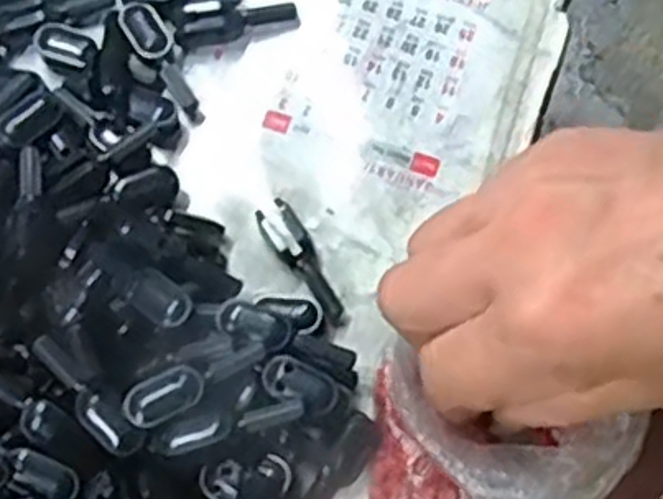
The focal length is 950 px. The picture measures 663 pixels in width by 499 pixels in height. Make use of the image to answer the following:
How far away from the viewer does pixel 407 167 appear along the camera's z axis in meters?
0.323

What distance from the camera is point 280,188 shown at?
0.323 m

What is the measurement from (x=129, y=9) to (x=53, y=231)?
8.7cm

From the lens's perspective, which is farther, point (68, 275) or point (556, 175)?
point (68, 275)

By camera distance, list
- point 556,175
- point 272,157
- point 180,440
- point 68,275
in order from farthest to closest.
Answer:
point 272,157, point 68,275, point 180,440, point 556,175

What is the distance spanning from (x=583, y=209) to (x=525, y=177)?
23 millimetres

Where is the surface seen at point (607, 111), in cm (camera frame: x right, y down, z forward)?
(9.6, -4.8, 32.9)

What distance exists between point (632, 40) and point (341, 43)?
0.103 meters

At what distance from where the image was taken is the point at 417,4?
341mm

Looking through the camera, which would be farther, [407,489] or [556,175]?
[407,489]

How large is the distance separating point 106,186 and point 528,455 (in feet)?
0.516

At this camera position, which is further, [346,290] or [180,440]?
[346,290]

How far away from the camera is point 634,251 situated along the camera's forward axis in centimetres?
22.4

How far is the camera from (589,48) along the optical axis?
1.105ft

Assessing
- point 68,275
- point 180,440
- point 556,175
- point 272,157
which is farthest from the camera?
point 272,157

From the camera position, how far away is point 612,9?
0.341 metres

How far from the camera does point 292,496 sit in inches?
11.31

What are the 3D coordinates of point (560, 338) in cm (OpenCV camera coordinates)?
(5.4, 2.1, 22.6)

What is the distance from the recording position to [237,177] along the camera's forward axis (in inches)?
12.91

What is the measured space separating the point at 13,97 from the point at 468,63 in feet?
0.506

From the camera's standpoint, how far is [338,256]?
0.315 m

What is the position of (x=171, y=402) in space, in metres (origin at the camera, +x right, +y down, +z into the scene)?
(-0.045, 0.044, 0.270)

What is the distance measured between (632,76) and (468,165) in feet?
0.224
